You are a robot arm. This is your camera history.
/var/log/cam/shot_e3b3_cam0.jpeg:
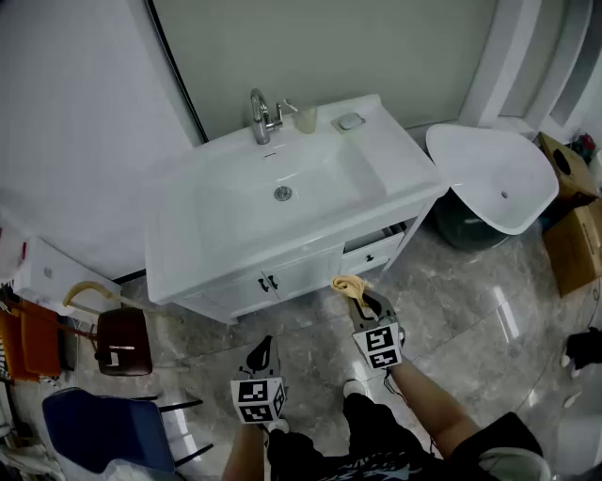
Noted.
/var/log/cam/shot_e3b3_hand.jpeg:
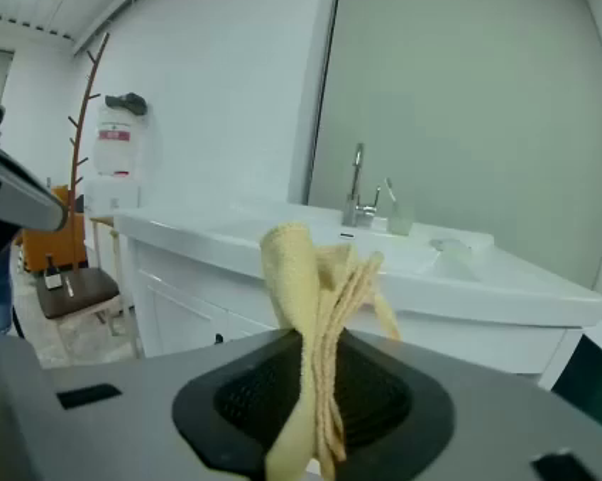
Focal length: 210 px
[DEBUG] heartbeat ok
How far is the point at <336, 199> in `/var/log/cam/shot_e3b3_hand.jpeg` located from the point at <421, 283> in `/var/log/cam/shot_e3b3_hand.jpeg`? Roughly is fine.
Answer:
705 millimeters
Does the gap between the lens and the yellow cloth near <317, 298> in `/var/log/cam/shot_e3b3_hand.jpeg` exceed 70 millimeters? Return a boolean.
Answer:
True
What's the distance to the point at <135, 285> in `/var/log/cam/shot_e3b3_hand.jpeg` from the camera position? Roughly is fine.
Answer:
521 millimeters
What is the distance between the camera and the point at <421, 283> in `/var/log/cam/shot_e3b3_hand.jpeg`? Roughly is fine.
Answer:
254 millimeters
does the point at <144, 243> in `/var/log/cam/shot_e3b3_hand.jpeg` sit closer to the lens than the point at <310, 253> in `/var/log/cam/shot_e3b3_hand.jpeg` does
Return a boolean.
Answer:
False
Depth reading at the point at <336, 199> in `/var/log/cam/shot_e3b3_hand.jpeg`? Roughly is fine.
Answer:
917 millimeters
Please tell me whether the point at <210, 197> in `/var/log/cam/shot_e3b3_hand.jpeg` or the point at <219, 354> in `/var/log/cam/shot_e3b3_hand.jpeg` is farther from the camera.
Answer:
The point at <210, 197> in `/var/log/cam/shot_e3b3_hand.jpeg`
